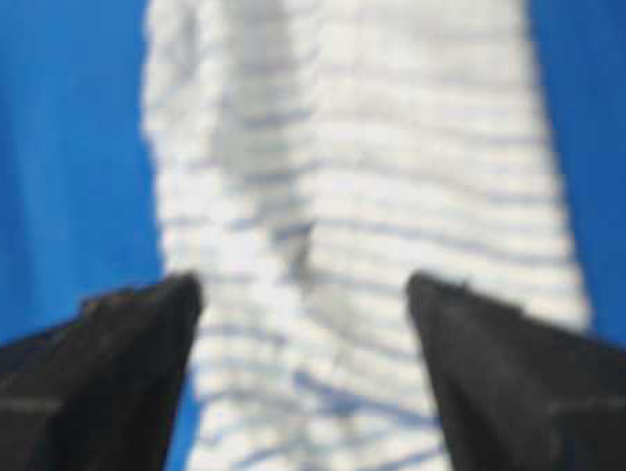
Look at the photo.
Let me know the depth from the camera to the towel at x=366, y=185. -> 40.3 centimeters
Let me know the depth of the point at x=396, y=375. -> 36.5 centimeters
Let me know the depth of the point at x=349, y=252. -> 38.9 centimeters
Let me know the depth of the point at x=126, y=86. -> 42.2 centimeters
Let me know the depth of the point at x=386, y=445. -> 36.1 centimeters
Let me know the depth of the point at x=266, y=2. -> 43.6 centimeters
